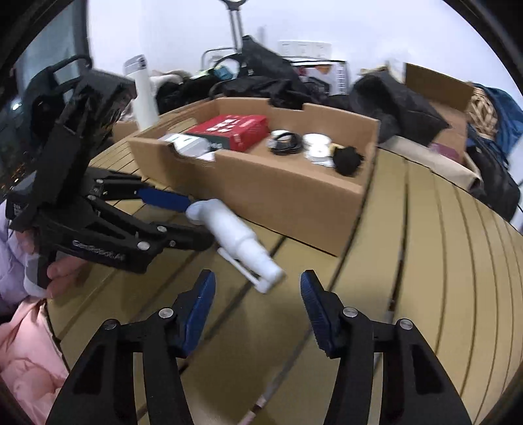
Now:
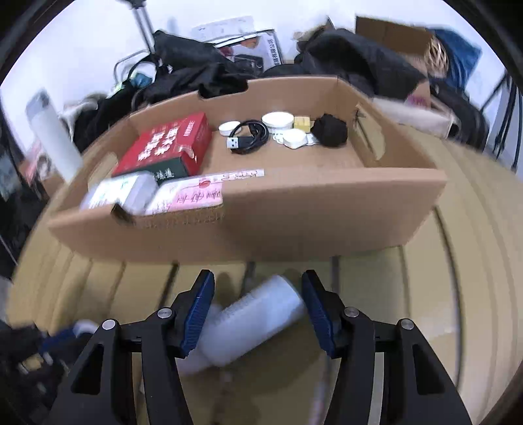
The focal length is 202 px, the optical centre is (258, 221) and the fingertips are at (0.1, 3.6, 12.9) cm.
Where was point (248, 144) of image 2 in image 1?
[281, 148]
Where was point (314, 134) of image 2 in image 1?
[333, 159]
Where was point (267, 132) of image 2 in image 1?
[301, 146]
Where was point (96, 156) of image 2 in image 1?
[178, 116]
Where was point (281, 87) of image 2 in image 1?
[326, 115]
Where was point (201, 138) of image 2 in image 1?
[253, 133]
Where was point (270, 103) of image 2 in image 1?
[315, 126]
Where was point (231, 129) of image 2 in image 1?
[277, 135]
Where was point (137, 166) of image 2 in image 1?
[202, 133]
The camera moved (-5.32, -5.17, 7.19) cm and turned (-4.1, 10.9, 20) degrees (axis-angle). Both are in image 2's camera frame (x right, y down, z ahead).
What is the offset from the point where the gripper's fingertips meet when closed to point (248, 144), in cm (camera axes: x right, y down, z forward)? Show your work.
Match in image 1: (281, 148)
Lens distortion: small
Without the rotation = (281, 148) rotated by (4.1, -10.9, -20) degrees = (213, 134)
Disparity in x = 213 - 248 = -35 px
Pixels from centre = 213 - 258 = -45 px
Depth = (focal length × move right - pixels from centre × move ahead) / disparity = (202 × (-5.32) - (-45) × 7.19) / (-35) = (-1074.64 - (-323.55)) / (-35) = -751.09 / (-35) = 21.5 cm
Right of the camera ≈ -1.1 cm
Down from the camera ≈ -8.6 cm
From the fingertips = (right, down, depth) - fingertips = (-1.1, -8.6, 21.5) - (0.1, 3.6, 12.9) = (-1.2, -12.2, 8.6) cm
Would the fingertips close on that exact spot? no
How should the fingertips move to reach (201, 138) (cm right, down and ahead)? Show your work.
Match in image 1: (253, 133)
Lens distortion: too large to triangulate
Depth ≈ 20.9 cm
Right of the camera ≈ -6.5 cm
Down from the camera ≈ -9.4 cm
From the fingertips = (right, down, depth) - fingertips = (-6.5, -9.4, 20.9) - (0.1, 3.6, 12.9) = (-6.6, -13.0, 8.0) cm
Would the fingertips close on that exact spot? no
